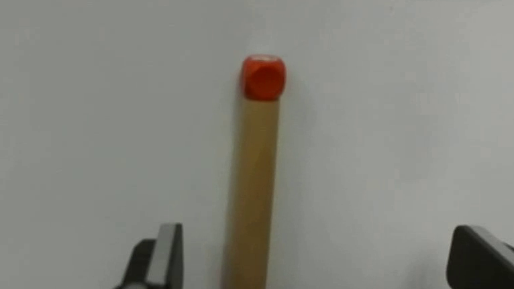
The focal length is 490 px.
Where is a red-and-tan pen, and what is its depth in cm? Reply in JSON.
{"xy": [263, 69], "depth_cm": 13.9}
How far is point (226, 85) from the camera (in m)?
0.149
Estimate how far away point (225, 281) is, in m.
0.177
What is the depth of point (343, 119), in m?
0.154
